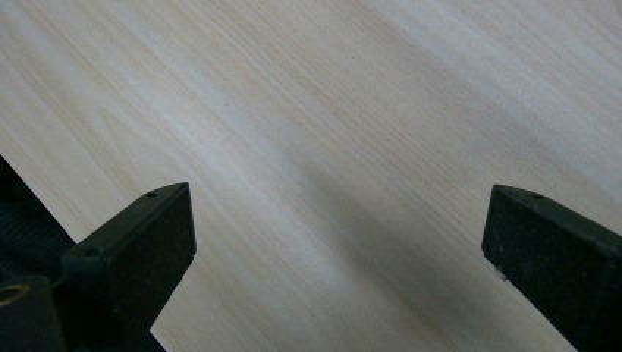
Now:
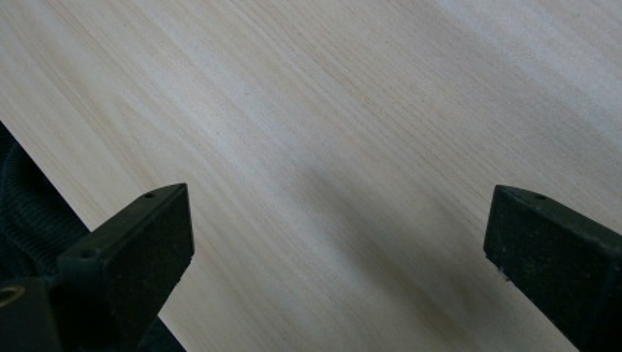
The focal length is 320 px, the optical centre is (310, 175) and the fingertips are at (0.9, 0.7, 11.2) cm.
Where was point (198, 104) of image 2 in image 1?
[182, 115]
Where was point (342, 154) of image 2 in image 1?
[316, 159]
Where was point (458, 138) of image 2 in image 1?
[418, 142]
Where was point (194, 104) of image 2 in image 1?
[177, 115]
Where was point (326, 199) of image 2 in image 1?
[302, 200]
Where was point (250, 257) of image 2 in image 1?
[231, 257]
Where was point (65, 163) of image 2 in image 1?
[48, 173]
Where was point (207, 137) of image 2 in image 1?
[190, 145]
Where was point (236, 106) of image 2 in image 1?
[218, 116]
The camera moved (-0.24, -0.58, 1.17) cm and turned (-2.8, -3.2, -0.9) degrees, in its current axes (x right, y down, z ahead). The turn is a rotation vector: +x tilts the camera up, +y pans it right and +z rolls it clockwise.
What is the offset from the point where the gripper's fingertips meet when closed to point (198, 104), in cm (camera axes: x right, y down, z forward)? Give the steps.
In image 1: (182, 115)
Lens distortion: small
Corrected for the turn = (182, 115) rotated by (2.8, 3.2, 0.9) degrees = (202, 98)
Disparity in y = 98 - 104 = -6 px, too small to triangulate
Estimated depth ≈ 14.8 cm
Right of the camera = (x - centre x) · depth / focal length = (198 - 310) · 14.8 / 320 = -5.2 cm
Down from the camera = (y - centre y) · depth / focal length = (104 - 175) · 14.8 / 320 = -3.3 cm
From the fingertips = (right, down, depth) - fingertips = (-5.2, -3.3, 14.8) - (0.9, 0.7, 11.2) = (-6.1, -4.0, 3.6) cm
Would closing now pinch that exact spot? no
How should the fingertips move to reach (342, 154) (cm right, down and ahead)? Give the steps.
In image 1: (316, 159)
Lens distortion: small
Corrected for the turn = (316, 159) rotated by (2.8, 3.2, 0.9) degrees = (334, 143)
Disparity in y = 143 - 154 = -11 px
Pixels from centre = 143 - 175 = -32 px
Depth = (focal length · move down - pixels from centre · move ahead) / disparity = (320 · (-0.58) - (-32) · 1.17) / (-11) = (-185.6 - (-37.44)) / (-11) = -148.16 / (-11) = 13.5 cm
Right of the camera = (x - centre x) · depth / focal length = (342 - 310) · 13.5 / 320 = 1.4 cm
Down from the camera = (y - centre y) · depth / focal length = (154 - 175) · 13.5 / 320 = -0.9 cm
From the fingertips = (right, down, depth) - fingertips = (1.4, -0.9, 13.5) - (0.9, 0.7, 11.2) = (0.5, -1.6, 2.3) cm
Would closing now pinch that exact spot? no
